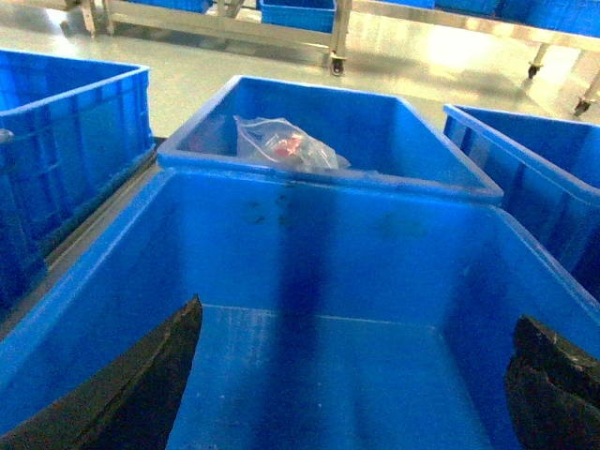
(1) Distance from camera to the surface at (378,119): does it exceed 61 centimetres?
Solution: Yes
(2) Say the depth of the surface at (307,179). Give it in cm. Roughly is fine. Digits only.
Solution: 35
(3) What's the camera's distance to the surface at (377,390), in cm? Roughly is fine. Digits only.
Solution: 36
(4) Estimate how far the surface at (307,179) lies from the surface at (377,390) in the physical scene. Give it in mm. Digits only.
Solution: 214
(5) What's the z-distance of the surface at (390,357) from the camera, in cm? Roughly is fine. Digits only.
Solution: 40
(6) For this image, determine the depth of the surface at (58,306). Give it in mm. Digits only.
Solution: 187
